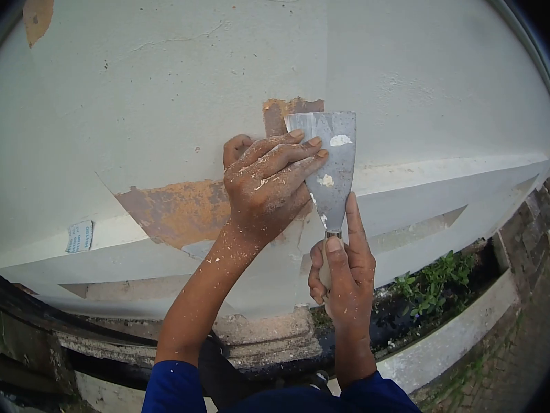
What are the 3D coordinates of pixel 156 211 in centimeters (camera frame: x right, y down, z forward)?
(-16.3, 0.5, 25.9)

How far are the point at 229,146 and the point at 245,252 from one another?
11.1 cm

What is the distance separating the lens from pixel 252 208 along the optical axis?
174 millimetres

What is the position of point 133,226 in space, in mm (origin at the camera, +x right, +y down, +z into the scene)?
(-245, 32, 307)

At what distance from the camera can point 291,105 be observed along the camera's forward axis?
7.26 inches

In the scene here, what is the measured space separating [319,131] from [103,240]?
0.403m

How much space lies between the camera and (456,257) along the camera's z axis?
5.714ft

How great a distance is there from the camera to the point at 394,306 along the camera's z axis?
1.658 meters

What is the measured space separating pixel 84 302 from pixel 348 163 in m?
1.889

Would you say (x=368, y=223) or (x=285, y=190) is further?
(x=368, y=223)

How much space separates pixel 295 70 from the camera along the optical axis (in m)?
0.156

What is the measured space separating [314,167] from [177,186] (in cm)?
16.1

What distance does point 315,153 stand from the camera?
189mm

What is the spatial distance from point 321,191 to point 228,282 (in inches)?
5.81

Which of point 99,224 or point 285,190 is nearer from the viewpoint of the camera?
point 285,190

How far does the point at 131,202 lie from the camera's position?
0.235 meters

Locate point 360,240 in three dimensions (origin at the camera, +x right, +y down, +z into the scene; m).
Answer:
(0.086, 0.033, 0.197)

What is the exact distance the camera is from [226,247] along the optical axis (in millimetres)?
230

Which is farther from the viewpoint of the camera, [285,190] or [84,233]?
[84,233]

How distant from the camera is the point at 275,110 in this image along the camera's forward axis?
0.612 ft

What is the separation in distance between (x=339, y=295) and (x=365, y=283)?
0.030m
